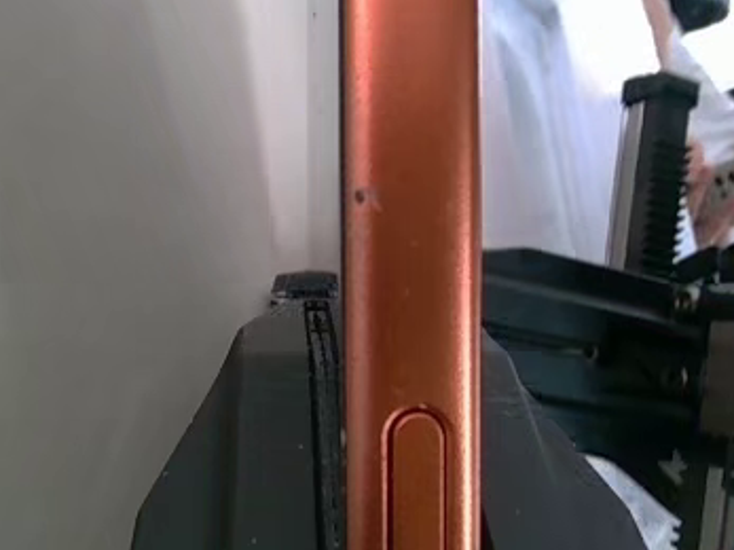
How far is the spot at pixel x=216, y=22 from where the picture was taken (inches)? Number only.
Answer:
5.5
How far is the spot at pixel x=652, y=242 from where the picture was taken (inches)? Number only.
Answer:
7.1
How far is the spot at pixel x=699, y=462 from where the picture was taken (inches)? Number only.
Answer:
6.0
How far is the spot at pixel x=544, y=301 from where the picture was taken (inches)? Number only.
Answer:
5.6
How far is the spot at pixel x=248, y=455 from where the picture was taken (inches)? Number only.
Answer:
2.7
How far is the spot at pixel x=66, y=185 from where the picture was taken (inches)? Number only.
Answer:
4.0
